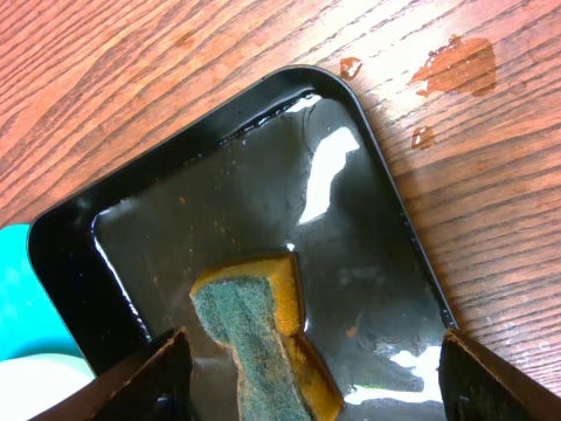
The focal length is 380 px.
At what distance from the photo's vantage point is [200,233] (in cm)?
21.4

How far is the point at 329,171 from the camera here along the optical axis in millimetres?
181

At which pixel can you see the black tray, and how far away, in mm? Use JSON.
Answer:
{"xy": [177, 200], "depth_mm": 214}

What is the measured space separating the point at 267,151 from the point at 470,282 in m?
0.117

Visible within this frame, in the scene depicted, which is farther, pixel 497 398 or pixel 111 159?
pixel 111 159

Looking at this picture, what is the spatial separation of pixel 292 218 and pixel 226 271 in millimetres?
43

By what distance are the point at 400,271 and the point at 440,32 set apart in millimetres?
109

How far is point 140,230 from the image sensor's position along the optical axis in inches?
8.95

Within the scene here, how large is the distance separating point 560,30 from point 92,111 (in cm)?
23.1

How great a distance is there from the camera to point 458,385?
7.9 cm

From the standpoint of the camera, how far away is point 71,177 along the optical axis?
239 mm

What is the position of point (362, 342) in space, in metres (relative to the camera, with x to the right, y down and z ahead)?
(0.044, 0.069, 0.197)

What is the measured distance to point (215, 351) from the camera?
9.08 inches

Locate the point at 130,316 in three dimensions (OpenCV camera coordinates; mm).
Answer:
(-92, 66, 244)

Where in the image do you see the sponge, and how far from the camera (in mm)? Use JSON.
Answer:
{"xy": [254, 333], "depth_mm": 184}

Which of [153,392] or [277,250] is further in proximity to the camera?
[277,250]

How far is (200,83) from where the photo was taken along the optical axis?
19.6 centimetres

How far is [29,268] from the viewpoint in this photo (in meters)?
0.265

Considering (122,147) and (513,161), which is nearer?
(513,161)
